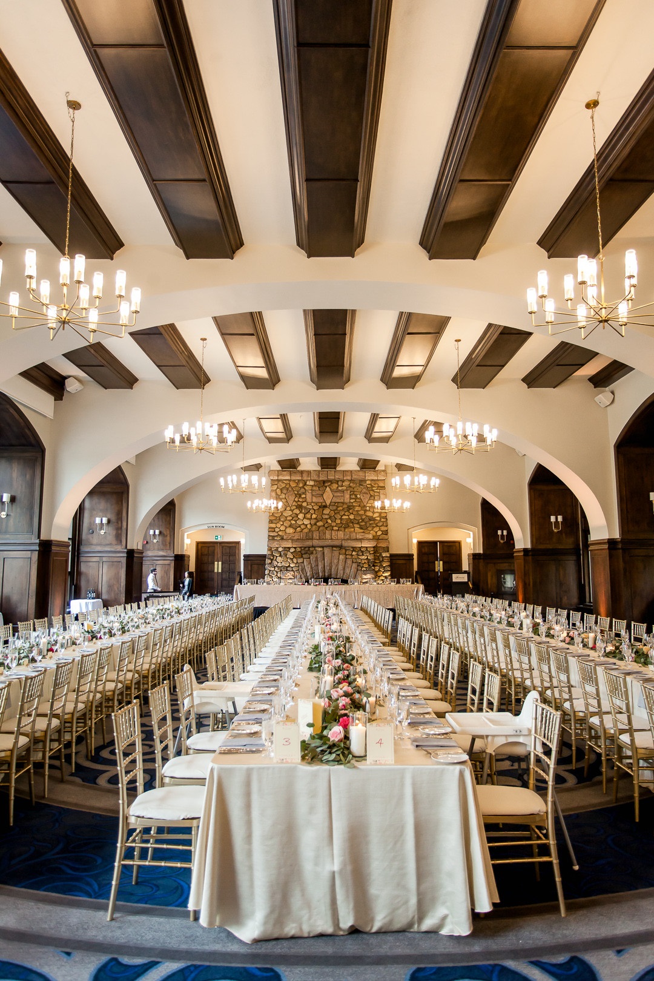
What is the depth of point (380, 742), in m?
2.984
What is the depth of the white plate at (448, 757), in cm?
302.1
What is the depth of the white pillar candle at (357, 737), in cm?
305.3
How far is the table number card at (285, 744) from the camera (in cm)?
299.8
